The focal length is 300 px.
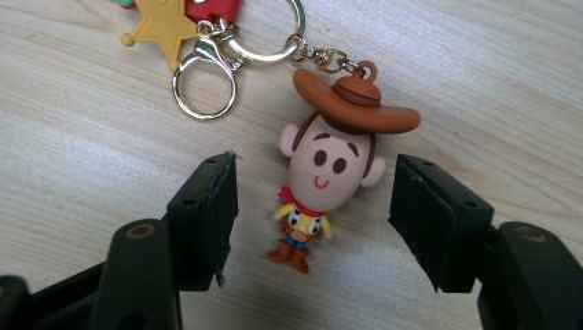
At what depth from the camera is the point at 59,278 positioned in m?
0.12

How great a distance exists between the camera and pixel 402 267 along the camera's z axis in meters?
0.12

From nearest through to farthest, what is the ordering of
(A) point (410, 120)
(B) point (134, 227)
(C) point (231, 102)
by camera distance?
1. (B) point (134, 227)
2. (A) point (410, 120)
3. (C) point (231, 102)

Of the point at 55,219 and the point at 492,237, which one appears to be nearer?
the point at 492,237

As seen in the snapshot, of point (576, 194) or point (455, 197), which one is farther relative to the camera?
point (576, 194)

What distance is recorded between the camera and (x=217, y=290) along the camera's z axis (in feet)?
0.40

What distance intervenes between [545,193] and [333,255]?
0.09 meters

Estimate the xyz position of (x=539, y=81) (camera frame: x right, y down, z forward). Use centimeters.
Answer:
(9.6, -3.2, 11.4)

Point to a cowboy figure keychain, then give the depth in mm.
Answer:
[326,171], 92 mm

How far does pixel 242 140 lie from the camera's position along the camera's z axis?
114 millimetres

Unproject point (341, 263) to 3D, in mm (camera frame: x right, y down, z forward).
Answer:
(21, 40, 121)

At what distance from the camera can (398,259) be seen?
0.12 metres

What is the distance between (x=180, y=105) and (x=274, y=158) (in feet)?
0.13

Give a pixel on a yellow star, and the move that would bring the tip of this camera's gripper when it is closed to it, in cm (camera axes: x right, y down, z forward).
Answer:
(161, 25), offset (-5.2, -5.4, -1.2)

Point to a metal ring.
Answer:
(263,33)

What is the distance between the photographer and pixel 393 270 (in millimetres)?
122

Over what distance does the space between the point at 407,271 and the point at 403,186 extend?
0.172 ft

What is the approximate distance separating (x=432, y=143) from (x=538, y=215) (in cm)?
5.4

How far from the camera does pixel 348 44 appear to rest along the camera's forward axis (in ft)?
0.36

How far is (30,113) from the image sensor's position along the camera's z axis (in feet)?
0.36
